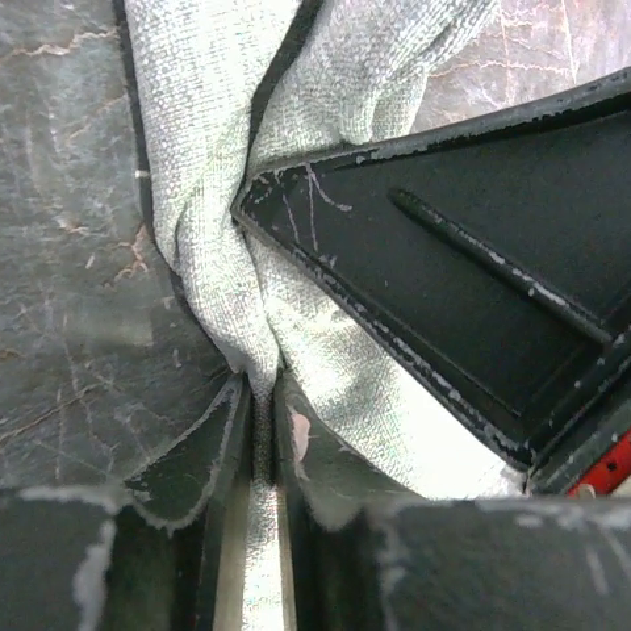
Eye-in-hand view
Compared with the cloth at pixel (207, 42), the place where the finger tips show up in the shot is lower.
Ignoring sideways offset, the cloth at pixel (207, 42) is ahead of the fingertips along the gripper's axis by 3.2 centimetres.
